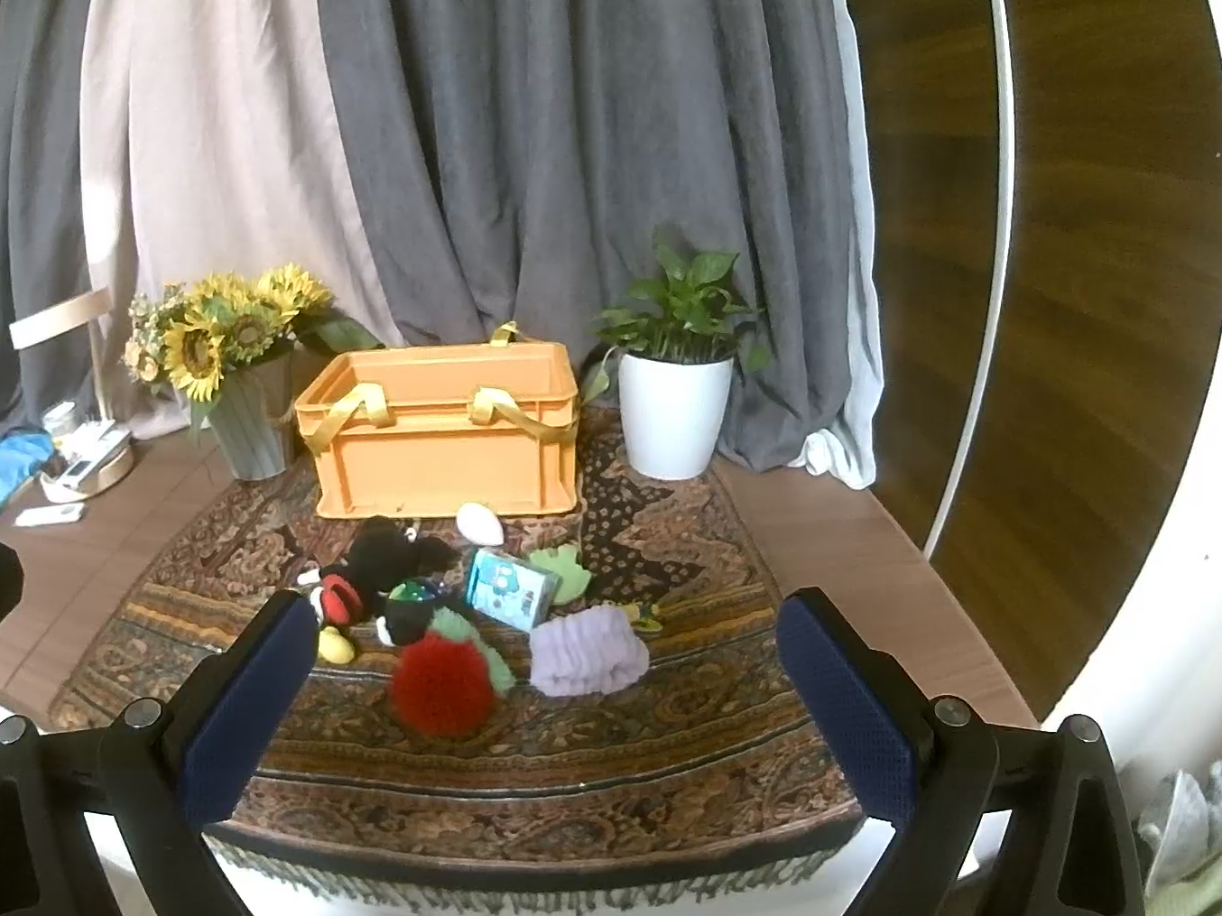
Operator: Do you think the black plush mouse or the red fluffy ball is closer to the camera?
Robot: The red fluffy ball
Operator: Width of the orange crate please. A rough figure will do. Say it as you would aloud.
Robot: Two hundred eighty-five millimetres
Operator: Given the patterned cloth and the orange crate, return the one closer to the camera.
Robot: The patterned cloth
Operator: between the tabletop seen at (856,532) and the blue packet which is further from camera
Robot: The tabletop
Operator: How far into the scene is the green plush, counting from the camera? A rough figure will do. Say it as you would aloud.
Robot: Four hundred seventy-six millimetres
